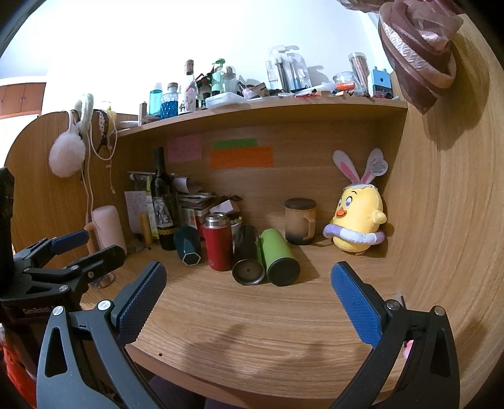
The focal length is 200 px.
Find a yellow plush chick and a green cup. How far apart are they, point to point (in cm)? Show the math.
Yellow plush chick: pixel (359, 210), depth ≈ 40.6 cm
Green cup: pixel (282, 267), depth ≈ 35.7 cm
Gap across the image ≈ 22.4 cm
Depth gap = 40.6 - 35.7 = 4.9 cm
Distance = √(gap across the image² + depth gap²) = √(22.4² + 4.9²) = 22.9 cm
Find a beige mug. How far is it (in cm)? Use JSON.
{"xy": [300, 210], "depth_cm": 50.2}
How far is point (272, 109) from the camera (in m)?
0.36
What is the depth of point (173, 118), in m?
0.39
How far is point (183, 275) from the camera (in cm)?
41.9
